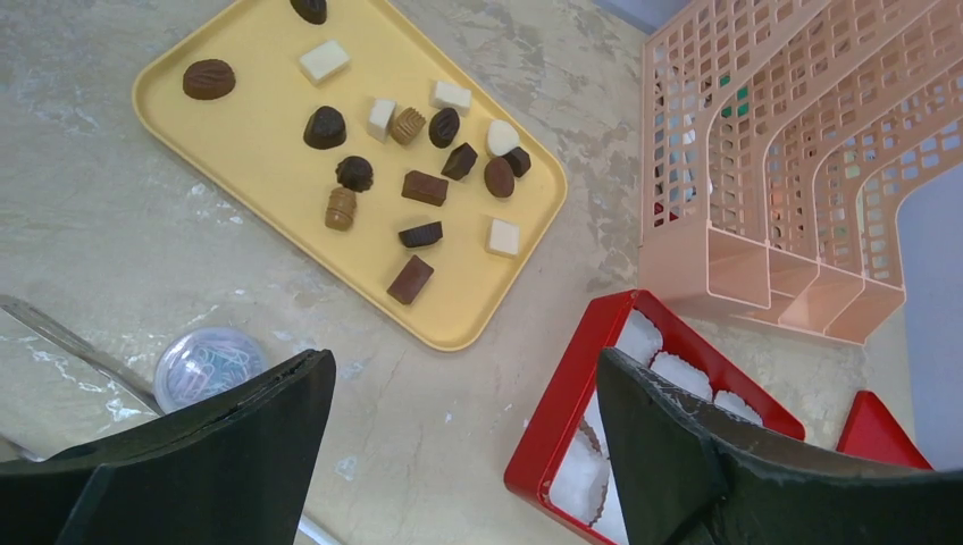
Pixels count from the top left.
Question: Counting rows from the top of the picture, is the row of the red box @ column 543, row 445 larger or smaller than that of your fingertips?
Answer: Larger.

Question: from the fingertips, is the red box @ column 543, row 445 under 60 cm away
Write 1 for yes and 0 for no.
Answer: 1

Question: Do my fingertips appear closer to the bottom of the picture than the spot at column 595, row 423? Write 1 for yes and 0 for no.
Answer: 0.

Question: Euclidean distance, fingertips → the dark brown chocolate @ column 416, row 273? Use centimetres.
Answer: 24.1 cm.

